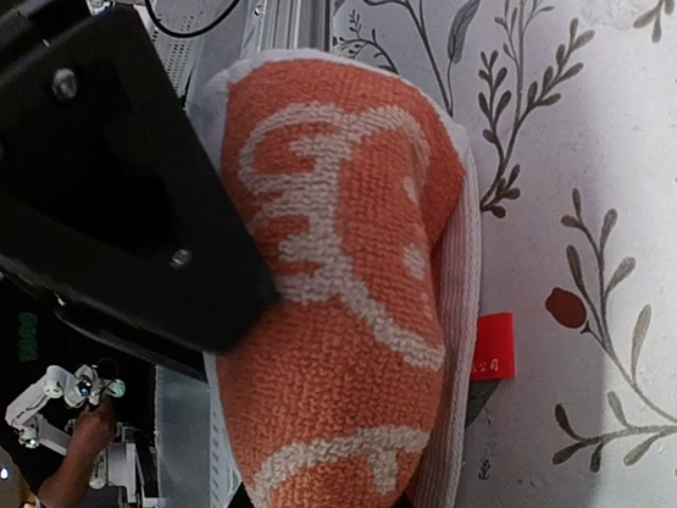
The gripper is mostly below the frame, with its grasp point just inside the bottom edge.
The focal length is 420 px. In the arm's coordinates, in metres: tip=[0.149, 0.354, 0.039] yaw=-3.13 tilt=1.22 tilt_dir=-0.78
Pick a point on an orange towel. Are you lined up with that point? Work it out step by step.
Orange towel: pixel (342, 169)
Going straight down, the gripper lands at: (420, 466)
Offset right in the picture ~ 0.040 m (measured in the arm's xy plane; from this camera angle, the point appears left of the landing spot)
Offset up in the picture ~ 0.061 m
Picture right, in the arm's axes = (cos(yaw), sin(yaw)) = (cos(-3.13), sin(-3.13)) = (-1.000, -0.012)
Picture up, in the arm's axes = (-sin(yaw), cos(yaw)) = (0.012, -1.000)
Move = offset right * picture right + offset up * picture up = 0.040 * (-1.000, -0.012) + 0.061 * (0.012, -1.000) = (-0.039, -0.061) m
Target = tip + move = (0.149, 0.354) + (-0.039, -0.061) = (0.110, 0.293) m
Distance to move = sqrt((-0.039)**2 + (-0.061)**2) = 0.072 m
Lined up (within 0.02 m)? 0.072 >= 0.02, so no
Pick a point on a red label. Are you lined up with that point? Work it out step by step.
Red label: pixel (493, 359)
Going straight down, the gripper lands at: (420, 466)
Offset right in the picture ~ 0.029 m
Offset up in the picture ~ 0.029 m
Picture right, in the arm's axes = (cos(yaw), sin(yaw)) = (cos(-3.13), sin(-3.13)) = (-1.000, -0.012)
Picture up, in the arm's axes = (-sin(yaw), cos(yaw)) = (0.012, -1.000)
Move = offset right * picture right + offset up * picture up = 0.029 * (-1.000, -0.012) + 0.029 * (0.012, -1.000) = (-0.029, -0.029) m
Target = tip + move = (0.149, 0.354) + (-0.029, -0.029) = (0.120, 0.325) m
Distance to move = sqrt((-0.029)**2 + (-0.029)**2) = 0.041 m
Lined up (within 0.02 m)? 0.041 >= 0.02, so no
